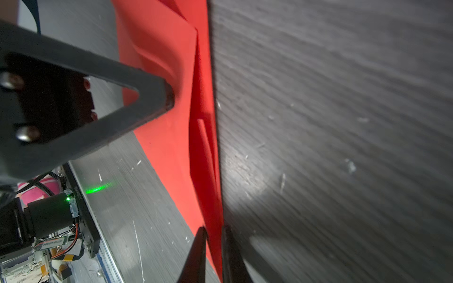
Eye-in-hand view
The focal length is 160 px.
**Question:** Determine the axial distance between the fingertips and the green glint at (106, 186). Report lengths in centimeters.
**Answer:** About 10.7 cm

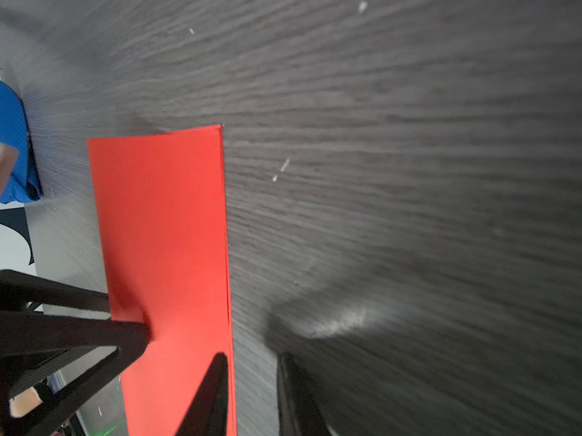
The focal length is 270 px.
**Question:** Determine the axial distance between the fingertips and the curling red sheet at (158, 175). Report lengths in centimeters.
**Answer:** About 5.5 cm

